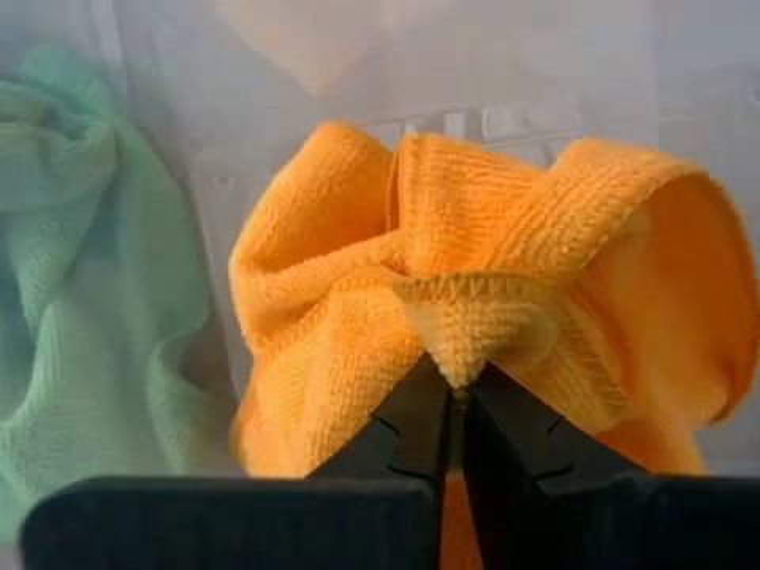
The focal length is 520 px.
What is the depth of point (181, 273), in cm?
18.0
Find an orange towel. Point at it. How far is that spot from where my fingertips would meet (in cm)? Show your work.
Where the fingertips would meet: at (456, 379), depth ≈ 11.0 cm
Orange towel: at (566, 271), depth ≈ 9.6 cm
Forward = object depth - fingertip depth = 9.6 - 11.0 = -1.4 cm
Right of the fingertips ≈ 1.9 cm
Down from the fingertips ≈ -2.2 cm
Distance = √(forward² + right² + down²) = √((-1.4)² + 1.9² + (-2.2)²) = 3.2 cm
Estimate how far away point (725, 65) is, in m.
0.171
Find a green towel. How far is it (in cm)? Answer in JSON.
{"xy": [54, 309], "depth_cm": 15.4}
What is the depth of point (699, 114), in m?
0.173
